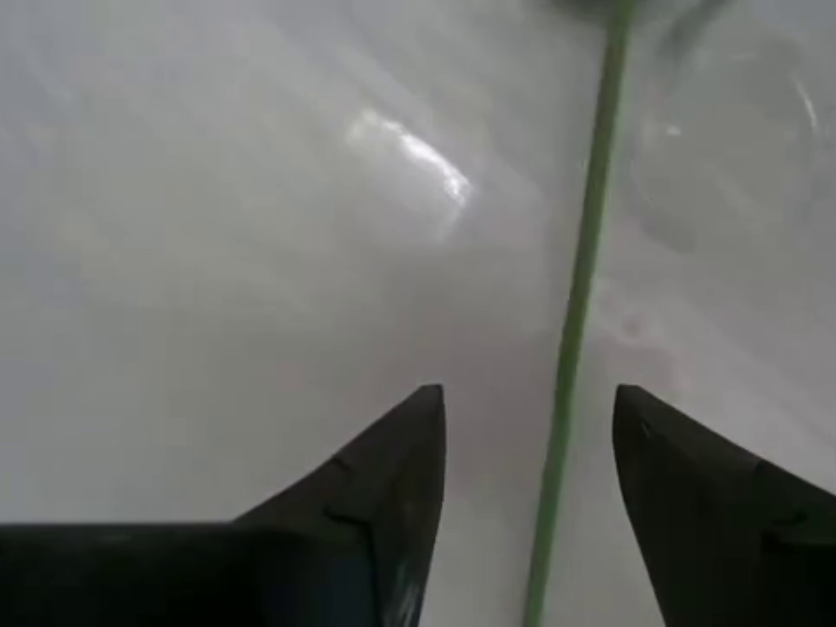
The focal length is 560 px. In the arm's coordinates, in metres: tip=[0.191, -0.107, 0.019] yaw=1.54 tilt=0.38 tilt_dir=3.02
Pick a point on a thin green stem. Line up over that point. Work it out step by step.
Thin green stem: at (582, 314)
Going straight down, the gripper lands at: (526, 405)
Error right in the picture ~ 0.011 m
Error up in the picture ~ 0.019 m
Picture right, in the arm's axes = (cos(yaw), sin(yaw)) = (cos(1.54), sin(1.54)) = (0.031, 1.000)
Picture up, in the arm's axes = (-sin(yaw), cos(yaw)) = (-1.000, 0.031)
Move = error right * picture right + error up * picture up = 0.011 * (0.031, 1.000) + 0.019 * (-1.000, 0.031) = (-0.019, 0.012) m
New position = tip + move = (0.191, -0.107) + (-0.019, 0.012) = (0.172, -0.095) m
Distance to move = sqrt((-0.019)**2 + 0.012**2) = 0.022 m
Lined up before moving (within 0.02 m)? 0.022 >= 0.02, so no
